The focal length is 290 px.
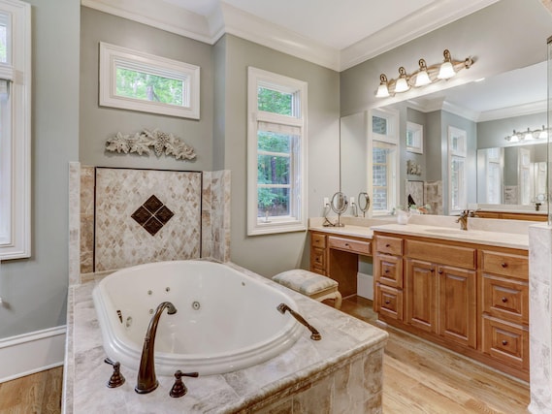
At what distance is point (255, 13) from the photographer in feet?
9.20

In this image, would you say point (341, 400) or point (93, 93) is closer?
point (341, 400)

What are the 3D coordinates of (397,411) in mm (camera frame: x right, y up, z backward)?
(698, -1180, -1705)

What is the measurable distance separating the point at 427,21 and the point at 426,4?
15 cm

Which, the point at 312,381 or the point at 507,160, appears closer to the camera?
the point at 312,381

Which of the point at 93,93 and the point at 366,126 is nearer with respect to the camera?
the point at 93,93

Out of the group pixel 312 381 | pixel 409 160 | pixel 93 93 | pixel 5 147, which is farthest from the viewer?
pixel 409 160

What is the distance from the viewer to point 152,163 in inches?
106

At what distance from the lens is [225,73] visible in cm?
283

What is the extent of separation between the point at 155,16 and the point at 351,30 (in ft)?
6.33

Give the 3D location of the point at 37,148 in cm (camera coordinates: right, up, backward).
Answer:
(-168, 41, -204)

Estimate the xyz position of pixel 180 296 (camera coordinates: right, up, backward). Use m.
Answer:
(-0.80, -0.75, -2.47)

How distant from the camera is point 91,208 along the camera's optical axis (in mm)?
2414

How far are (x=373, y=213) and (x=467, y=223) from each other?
1000 mm

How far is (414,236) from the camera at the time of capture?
2.45 meters

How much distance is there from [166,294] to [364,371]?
5.60 feet

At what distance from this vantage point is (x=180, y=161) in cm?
285

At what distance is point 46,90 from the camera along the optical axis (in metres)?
2.07

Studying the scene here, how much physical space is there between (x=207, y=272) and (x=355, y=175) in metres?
2.10

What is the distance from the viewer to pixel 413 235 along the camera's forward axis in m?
2.46

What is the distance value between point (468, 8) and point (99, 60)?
309cm

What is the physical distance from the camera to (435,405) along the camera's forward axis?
1756 millimetres

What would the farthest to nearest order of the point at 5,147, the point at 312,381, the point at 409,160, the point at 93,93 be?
the point at 409,160 > the point at 93,93 > the point at 5,147 > the point at 312,381
